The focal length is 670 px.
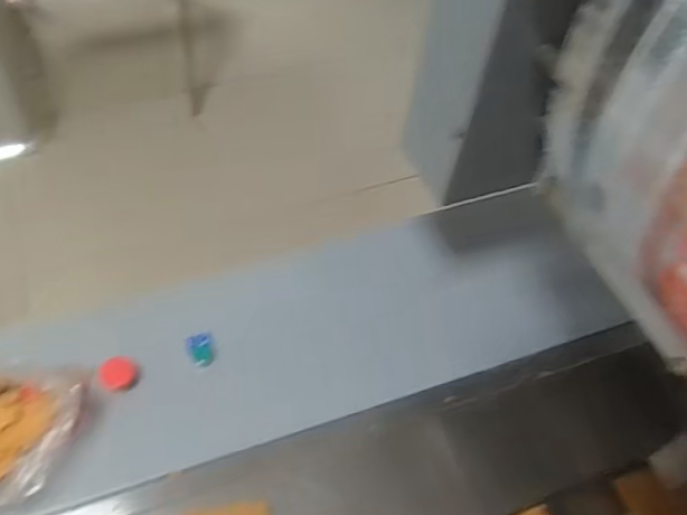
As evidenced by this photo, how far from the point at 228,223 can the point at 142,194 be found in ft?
1.028

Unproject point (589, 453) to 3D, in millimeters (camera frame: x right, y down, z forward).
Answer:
(378, 303, 1090)

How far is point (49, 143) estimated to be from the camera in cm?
209.6

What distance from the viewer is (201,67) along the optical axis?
2092 millimetres

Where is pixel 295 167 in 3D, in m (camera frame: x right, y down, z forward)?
(-0.153, -0.288, 2.110)

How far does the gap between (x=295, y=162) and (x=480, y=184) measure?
151.8 centimetres

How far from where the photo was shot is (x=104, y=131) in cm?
210.8

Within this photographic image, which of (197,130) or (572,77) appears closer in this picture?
(572,77)

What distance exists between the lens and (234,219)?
2.197 metres

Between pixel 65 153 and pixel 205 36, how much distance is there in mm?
604

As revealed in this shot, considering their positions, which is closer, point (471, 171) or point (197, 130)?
point (471, 171)

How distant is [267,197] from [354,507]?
1.163 m

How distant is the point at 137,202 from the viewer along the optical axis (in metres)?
2.183

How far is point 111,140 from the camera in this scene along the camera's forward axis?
6.956ft

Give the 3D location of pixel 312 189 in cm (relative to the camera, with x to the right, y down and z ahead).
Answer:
(-9.9, -21.5, 209.9)

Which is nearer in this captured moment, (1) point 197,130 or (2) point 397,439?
(2) point 397,439

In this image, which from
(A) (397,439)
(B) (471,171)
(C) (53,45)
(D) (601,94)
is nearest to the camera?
(D) (601,94)

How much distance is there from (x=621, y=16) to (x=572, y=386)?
0.917 meters

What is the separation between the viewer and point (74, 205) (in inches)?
82.86

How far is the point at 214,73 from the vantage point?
2101 mm

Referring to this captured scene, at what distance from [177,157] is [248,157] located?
246 millimetres

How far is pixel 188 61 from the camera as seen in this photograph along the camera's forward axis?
2066mm

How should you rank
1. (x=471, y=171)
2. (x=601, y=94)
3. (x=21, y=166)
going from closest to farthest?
1. (x=601, y=94)
2. (x=471, y=171)
3. (x=21, y=166)
